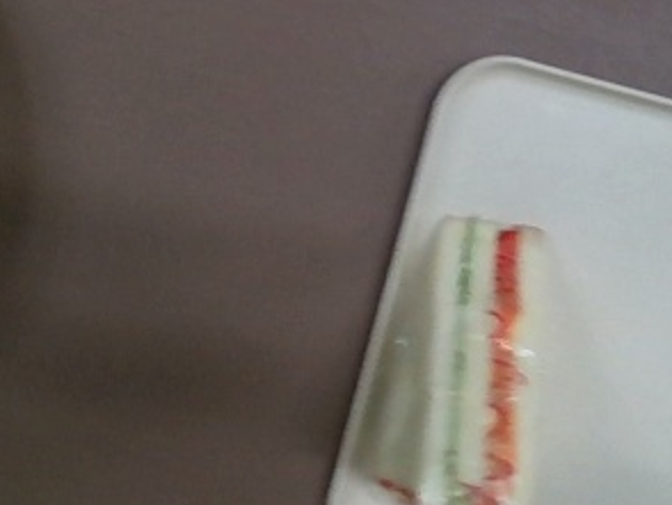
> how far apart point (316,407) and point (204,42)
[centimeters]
18.9
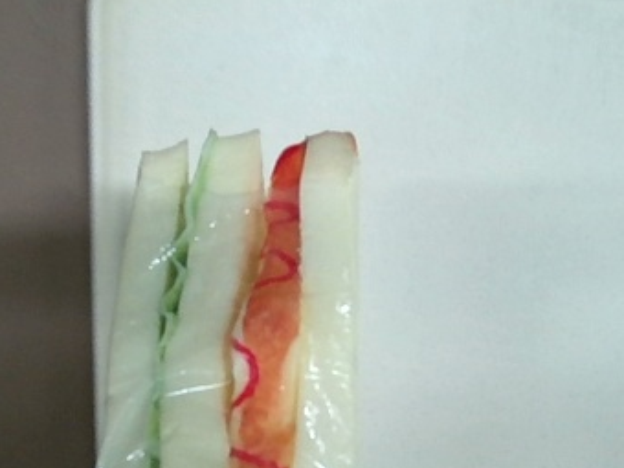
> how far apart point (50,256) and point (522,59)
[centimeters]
20.6
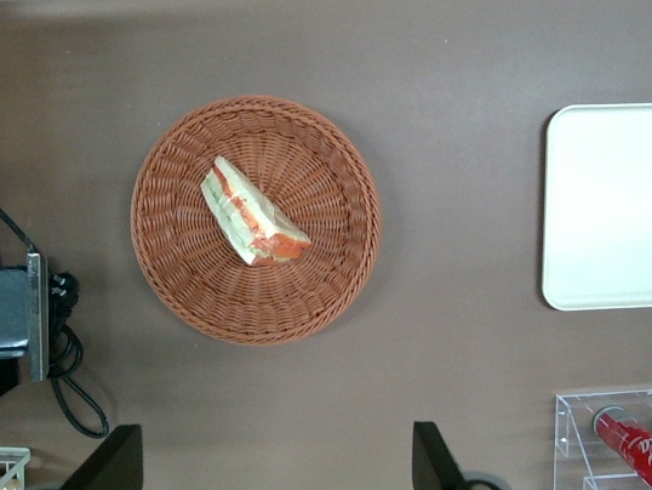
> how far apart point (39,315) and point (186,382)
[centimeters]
20.5
